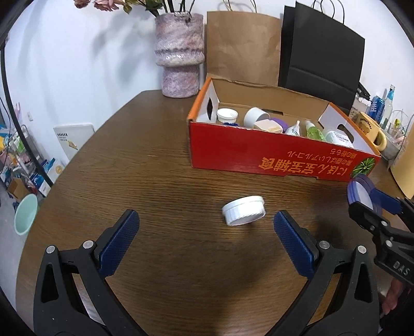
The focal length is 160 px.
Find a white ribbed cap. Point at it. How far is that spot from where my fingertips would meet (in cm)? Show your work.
Where the fingertips would meet: pixel (205, 205), depth ≈ 13.1 cm
White ribbed cap: pixel (244, 210), depth ≈ 12.9 cm
Forward = object depth - fingertip depth = 12.9 - 13.1 = -0.2 cm
Right of the fingertips ≈ 3.3 cm
Down from the fingertips ≈ 0.5 cm
Distance = √(forward² + right² + down²) = √((-0.2)² + 3.3² + 0.5²) = 3.3 cm
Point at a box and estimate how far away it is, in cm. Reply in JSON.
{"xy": [272, 155], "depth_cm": 17.8}
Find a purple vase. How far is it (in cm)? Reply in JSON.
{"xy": [178, 52], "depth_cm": 30.4}
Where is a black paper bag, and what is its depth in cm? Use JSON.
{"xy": [321, 52], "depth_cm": 24.7}
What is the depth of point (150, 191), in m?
0.182
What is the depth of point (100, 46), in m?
0.365
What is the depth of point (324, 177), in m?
0.194
